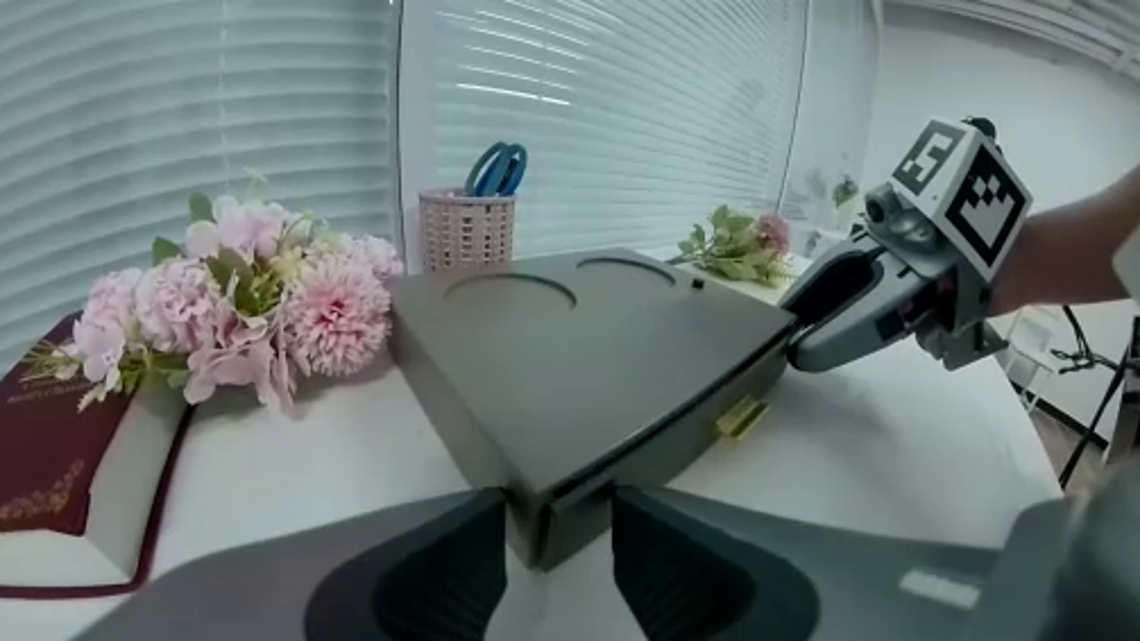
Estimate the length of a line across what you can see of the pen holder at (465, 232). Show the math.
Actual span ≈ 7.8 cm
Opposite edges: (422, 229), (513, 229)
Span in pixels = 513 − 422 = 91 px
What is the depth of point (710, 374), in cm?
14.6
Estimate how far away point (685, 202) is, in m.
0.656
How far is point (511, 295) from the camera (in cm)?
21.5
